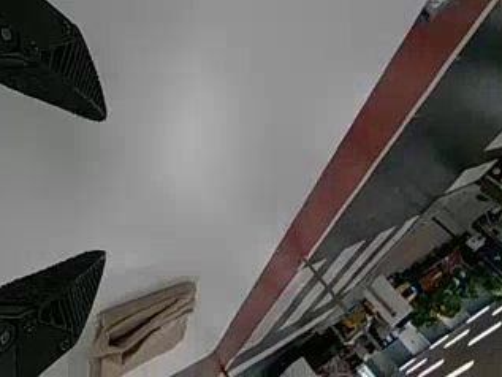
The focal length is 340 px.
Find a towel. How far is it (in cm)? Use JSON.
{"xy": [149, 322], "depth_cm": 55.4}
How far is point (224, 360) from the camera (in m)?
4.885
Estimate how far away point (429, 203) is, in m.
5.679
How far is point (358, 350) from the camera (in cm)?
784.1
